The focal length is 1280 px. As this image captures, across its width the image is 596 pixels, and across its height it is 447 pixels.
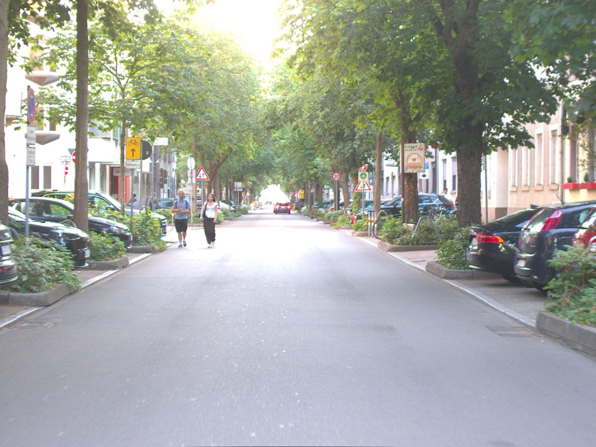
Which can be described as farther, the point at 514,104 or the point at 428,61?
the point at 428,61

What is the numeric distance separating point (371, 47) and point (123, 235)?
11134 millimetres

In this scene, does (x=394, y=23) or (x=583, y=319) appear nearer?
(x=583, y=319)

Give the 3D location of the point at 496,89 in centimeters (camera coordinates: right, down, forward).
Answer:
(377, -253, 2425)

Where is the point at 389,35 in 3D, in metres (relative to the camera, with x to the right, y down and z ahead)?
(1.73, -3.53, 24.17)

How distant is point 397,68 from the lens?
24.3m

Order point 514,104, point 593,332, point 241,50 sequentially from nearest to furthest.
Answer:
point 593,332
point 514,104
point 241,50

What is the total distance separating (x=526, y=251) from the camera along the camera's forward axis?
20.0 meters

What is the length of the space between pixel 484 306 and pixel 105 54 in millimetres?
13864

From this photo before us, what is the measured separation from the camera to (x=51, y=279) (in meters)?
20.3

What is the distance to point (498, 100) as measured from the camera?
74.5 ft

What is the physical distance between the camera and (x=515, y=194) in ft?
175

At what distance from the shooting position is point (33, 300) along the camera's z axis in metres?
18.4

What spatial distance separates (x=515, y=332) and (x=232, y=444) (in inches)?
334

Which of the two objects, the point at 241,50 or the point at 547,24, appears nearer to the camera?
the point at 547,24

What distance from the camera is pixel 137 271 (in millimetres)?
28379

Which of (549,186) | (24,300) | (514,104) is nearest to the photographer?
(24,300)

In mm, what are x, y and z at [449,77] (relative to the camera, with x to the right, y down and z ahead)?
(3149, -3021, 26669)

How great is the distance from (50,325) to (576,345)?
6.90 meters

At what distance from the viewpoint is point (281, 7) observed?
131 ft

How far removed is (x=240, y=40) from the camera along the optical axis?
222 ft

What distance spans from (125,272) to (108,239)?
0.89 meters

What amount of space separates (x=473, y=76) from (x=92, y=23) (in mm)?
9667
